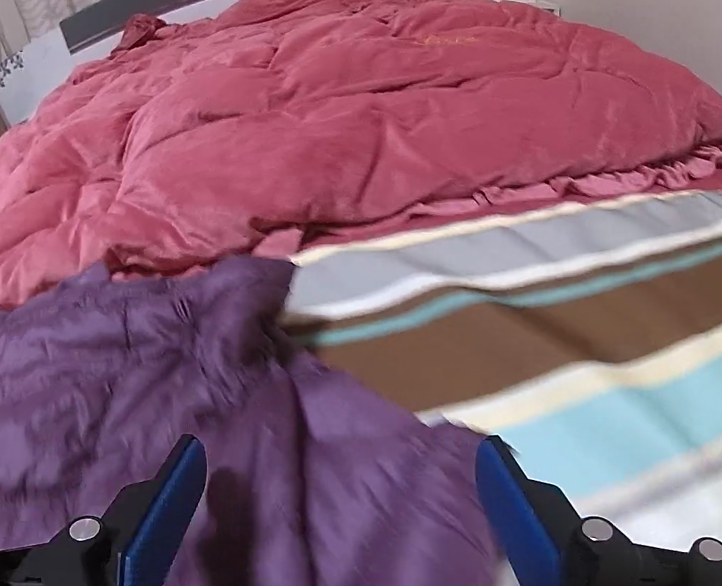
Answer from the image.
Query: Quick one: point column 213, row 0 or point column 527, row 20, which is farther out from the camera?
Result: Point column 213, row 0.
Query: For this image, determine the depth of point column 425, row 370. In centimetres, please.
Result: About 19.8 cm.
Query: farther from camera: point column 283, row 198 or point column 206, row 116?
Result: Point column 206, row 116.
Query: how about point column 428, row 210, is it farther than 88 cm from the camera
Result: No.
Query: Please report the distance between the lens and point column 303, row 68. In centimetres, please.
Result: About 56.8 cm.
